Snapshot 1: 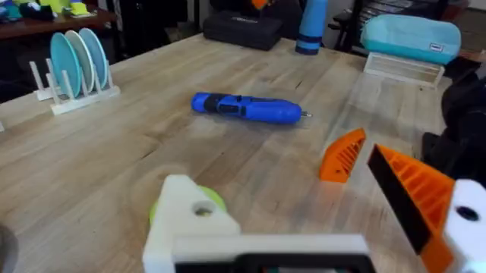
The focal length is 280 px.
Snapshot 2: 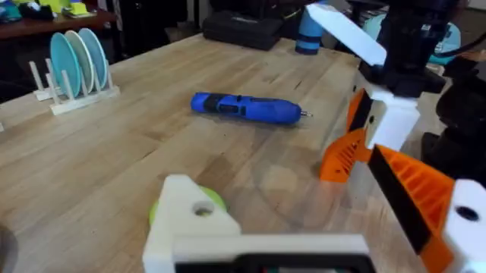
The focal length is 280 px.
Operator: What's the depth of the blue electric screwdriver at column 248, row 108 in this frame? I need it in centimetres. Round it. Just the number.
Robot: 50
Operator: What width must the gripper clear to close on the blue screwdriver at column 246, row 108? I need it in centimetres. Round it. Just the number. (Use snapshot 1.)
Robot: 4
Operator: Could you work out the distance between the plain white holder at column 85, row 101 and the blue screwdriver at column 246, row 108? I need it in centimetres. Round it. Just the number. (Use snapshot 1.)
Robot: 31
